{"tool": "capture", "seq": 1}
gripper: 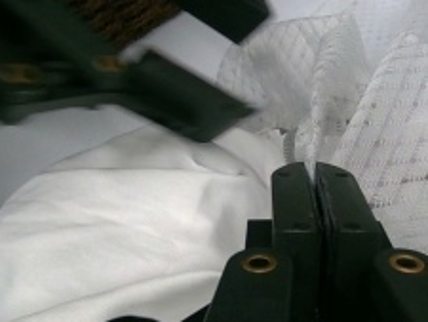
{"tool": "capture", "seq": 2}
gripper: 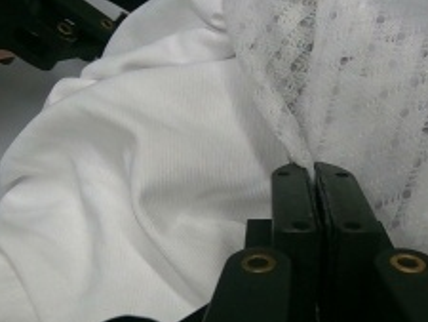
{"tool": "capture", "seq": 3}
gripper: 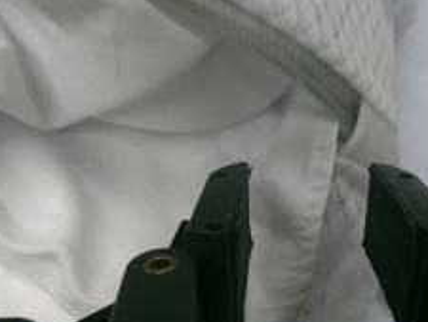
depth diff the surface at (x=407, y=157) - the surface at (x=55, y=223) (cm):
3.2
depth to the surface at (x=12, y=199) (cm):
12.2
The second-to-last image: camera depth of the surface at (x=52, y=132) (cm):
13.8
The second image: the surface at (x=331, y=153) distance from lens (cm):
11.3
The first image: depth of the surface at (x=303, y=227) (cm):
7.8
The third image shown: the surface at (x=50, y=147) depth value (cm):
13.1
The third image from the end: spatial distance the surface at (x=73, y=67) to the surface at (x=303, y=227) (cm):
7.4
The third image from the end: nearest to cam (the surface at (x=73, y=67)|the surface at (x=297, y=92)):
surface at (x=73, y=67)
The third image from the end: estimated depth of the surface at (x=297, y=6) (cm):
27.9
